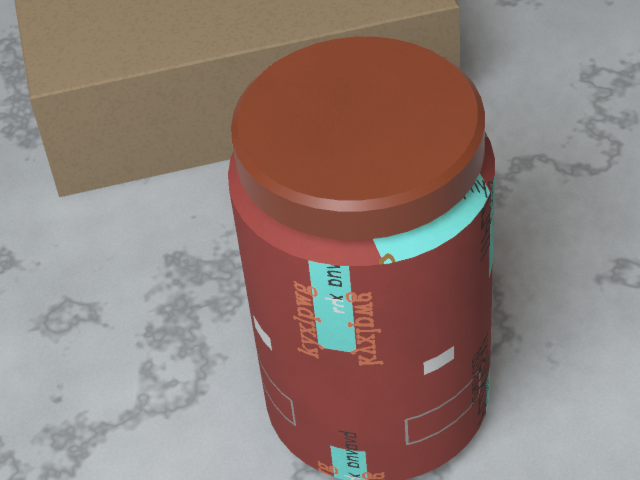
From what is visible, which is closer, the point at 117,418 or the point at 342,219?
the point at 342,219

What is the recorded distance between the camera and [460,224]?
38.5cm

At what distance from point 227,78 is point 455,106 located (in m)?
0.169

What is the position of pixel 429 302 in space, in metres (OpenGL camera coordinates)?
(0.030, -0.017, -0.396)

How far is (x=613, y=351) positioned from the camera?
49.2 centimetres

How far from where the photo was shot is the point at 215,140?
560 mm

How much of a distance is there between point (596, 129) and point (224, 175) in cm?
14.9

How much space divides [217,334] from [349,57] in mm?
143

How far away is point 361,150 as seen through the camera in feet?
1.245

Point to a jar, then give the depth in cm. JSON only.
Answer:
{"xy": [367, 253], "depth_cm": 37.8}

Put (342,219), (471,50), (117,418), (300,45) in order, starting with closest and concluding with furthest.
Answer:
(342,219) < (117,418) < (300,45) < (471,50)

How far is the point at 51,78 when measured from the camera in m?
0.530

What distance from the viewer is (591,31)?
1.992ft

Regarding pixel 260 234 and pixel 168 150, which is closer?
pixel 260 234

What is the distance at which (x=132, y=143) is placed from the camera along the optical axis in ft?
1.808

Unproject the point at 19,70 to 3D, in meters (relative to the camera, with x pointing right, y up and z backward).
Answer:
(-0.130, 0.074, -0.617)

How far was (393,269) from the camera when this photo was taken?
38.1 centimetres

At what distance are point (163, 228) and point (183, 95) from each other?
0.169 feet
